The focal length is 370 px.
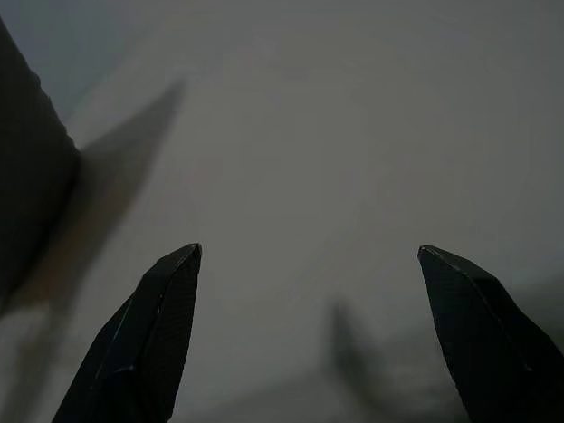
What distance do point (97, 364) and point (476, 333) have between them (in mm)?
75

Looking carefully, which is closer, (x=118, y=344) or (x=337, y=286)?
(x=118, y=344)

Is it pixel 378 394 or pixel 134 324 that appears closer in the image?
pixel 134 324

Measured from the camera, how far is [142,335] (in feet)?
0.22

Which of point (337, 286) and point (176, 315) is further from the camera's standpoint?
point (337, 286)

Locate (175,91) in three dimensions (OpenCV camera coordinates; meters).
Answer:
(-0.129, -0.145, 0.439)

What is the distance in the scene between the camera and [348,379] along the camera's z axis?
0.17 meters

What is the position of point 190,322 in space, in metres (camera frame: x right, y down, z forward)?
(-0.023, 0.028, 0.093)

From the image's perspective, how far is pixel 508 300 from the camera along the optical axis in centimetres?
7.6

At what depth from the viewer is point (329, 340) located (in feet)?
0.57

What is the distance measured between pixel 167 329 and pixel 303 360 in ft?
0.38

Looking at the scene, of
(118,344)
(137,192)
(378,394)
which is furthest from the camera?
(137,192)

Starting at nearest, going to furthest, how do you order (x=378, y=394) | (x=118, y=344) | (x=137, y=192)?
(x=118, y=344)
(x=378, y=394)
(x=137, y=192)

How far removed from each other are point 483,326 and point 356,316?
0.329ft

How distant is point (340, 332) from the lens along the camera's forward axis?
0.17 meters

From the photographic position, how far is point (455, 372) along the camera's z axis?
0.09 metres

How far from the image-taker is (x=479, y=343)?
0.08m

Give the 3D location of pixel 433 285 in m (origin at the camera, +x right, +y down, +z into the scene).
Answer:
(0.041, 0.020, 0.099)

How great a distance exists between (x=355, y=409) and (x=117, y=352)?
132 millimetres

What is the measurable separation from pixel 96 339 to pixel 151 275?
0.02 m

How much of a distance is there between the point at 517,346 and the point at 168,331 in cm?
6.7

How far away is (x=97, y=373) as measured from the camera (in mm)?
62

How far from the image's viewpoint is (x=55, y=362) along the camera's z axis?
280 millimetres
